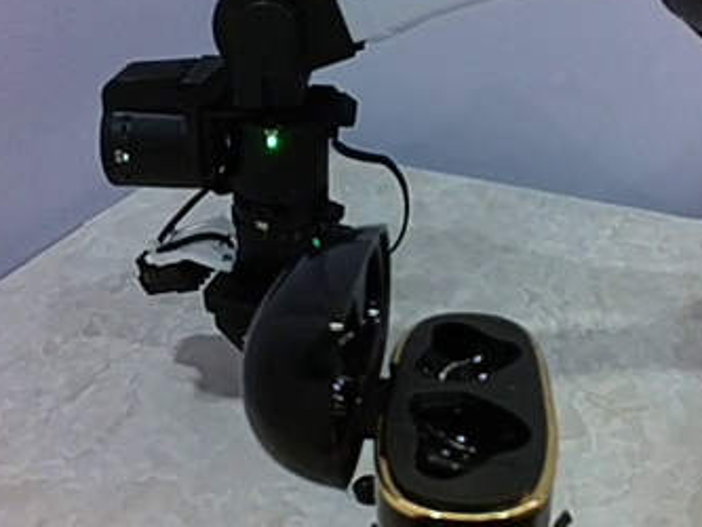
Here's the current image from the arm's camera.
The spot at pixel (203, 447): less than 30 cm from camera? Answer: no
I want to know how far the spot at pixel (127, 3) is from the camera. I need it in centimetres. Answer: 71.2 cm
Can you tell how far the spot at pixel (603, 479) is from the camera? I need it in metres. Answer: 0.403 m
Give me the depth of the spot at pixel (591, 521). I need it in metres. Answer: 0.379 m
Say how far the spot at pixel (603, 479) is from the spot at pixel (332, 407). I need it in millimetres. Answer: 370 mm
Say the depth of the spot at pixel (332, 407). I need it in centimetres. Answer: 8.6 cm
